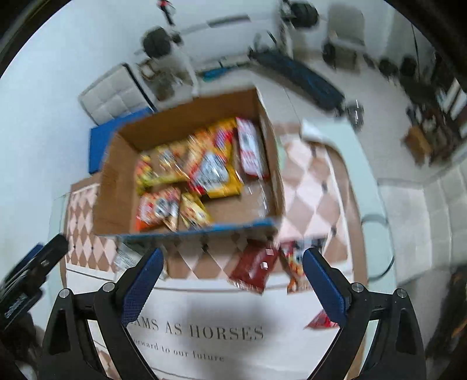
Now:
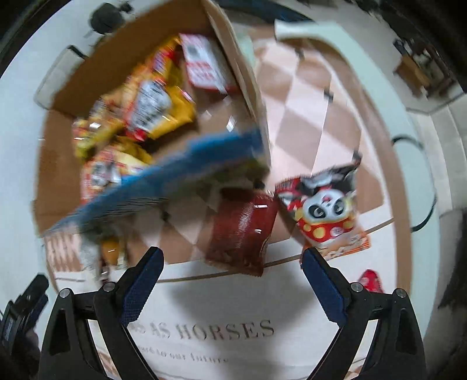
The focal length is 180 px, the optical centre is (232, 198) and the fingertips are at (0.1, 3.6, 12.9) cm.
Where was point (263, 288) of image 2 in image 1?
[261, 303]
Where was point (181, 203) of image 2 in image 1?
[218, 241]
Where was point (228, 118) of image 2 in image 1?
[260, 196]
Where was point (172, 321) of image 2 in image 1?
[188, 321]
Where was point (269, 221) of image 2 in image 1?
[273, 261]
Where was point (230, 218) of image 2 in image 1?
[249, 256]
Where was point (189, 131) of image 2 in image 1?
[234, 197]
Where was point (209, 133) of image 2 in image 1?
[247, 202]
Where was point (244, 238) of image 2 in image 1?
[256, 269]
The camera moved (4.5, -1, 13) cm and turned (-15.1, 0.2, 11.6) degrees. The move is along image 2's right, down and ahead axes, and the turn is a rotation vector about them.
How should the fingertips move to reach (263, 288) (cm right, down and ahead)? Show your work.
Match in image 1: (261, 303)
Lens distortion: too large to triangulate
Estimated depth ~ 18.9 cm
Right of the camera ~ 3.6 cm
Down from the camera ~ 10.5 cm
From the fingertips = (right, down, depth) - fingertips = (3.6, 10.5, 18.9) - (0.1, 3.6, 12.9) = (3.5, 6.9, 6.0) cm
Would the fingertips close on that exact spot? no
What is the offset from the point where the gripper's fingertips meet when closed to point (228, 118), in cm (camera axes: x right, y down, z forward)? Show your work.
Match in image 1: (260, 196)
Lens distortion: small
With the camera's turn undone = (260, 196) rotated by (15.1, -0.2, -11.6) degrees = (255, 142)
Parallax in x = 255 - 228 = 27 px
Pixels from centre = 255 - 232 = 23 px
Depth = (focal length * move right - pixels from centre * move ahead) / parallax = (180 * 4.5 - 23 * 13) / 27 = (810 - 299) / 27 = 511 / 27 = 18.9 cm
Right of the camera ~ -0.5 cm
Down from the camera ~ -9.0 cm
From the fingertips = (right, down, depth) - fingertips = (-0.5, -9.0, 18.9) - (0.1, 3.6, 12.9) = (-0.6, -12.6, 6.0) cm
Would the fingertips close on that exact spot? no
